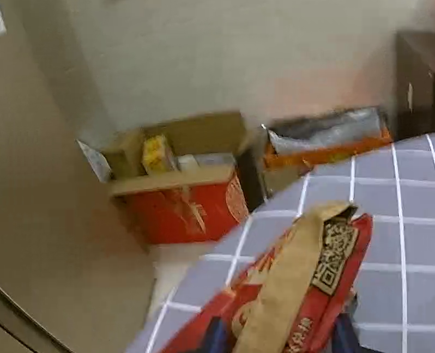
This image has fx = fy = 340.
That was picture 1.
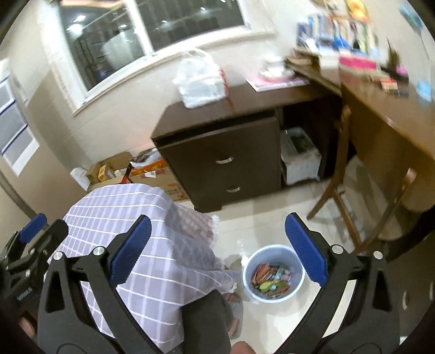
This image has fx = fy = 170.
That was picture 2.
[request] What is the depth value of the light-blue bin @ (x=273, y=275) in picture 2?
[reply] 0.669 m
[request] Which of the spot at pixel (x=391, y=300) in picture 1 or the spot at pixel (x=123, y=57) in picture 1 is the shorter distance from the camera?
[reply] The spot at pixel (x=391, y=300) in picture 1
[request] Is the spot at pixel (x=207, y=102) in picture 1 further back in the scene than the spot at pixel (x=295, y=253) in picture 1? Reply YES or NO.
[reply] YES
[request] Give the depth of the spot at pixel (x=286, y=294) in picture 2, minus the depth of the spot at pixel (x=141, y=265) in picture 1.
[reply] -0.534 m
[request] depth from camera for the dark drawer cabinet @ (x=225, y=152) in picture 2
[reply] 0.784 m
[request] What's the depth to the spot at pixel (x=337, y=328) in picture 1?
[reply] 0.095 m
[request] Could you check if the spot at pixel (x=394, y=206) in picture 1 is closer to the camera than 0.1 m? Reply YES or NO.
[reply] NO
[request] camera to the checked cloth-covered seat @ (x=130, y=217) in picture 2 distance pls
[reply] 0.326 m
